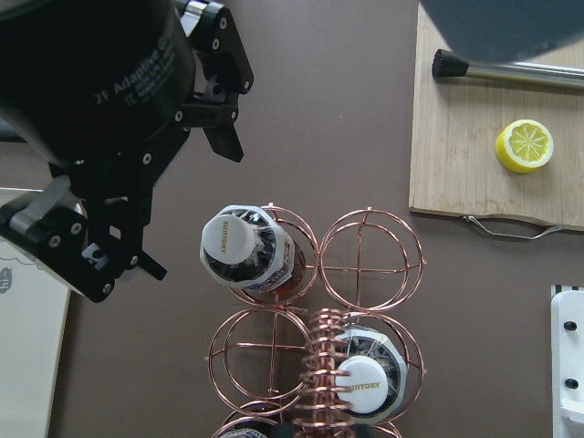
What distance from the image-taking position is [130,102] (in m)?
0.150

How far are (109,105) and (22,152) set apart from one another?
1.453 ft

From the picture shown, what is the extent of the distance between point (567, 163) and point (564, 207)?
0.056 metres

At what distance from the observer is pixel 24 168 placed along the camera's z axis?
19.66 inches

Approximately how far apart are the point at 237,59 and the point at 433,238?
13.74 inches

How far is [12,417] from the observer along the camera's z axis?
43.8cm

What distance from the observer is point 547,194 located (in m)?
0.495

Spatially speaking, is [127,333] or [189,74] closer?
[189,74]

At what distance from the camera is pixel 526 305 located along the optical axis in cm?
47.9

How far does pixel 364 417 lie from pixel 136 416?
0.847 ft

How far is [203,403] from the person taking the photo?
1.467ft

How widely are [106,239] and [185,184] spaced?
0.320 meters

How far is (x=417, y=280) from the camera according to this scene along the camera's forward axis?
468mm

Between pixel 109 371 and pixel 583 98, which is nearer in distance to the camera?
pixel 109 371

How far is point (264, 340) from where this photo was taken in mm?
463

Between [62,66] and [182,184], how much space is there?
374 millimetres

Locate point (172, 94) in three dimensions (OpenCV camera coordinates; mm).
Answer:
(-46, -49, 164)

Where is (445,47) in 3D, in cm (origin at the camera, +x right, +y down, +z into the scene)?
(19.6, -22.2, 54.1)

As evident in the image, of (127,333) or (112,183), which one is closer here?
(112,183)

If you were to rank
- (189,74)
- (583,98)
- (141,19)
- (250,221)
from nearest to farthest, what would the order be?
(141,19) < (189,74) < (250,221) < (583,98)

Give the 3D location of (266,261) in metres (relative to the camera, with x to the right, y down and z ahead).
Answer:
(-0.019, 0.029, 0.309)

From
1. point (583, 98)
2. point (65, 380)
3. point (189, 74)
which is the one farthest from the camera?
point (583, 98)

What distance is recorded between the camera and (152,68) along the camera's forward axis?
150 millimetres
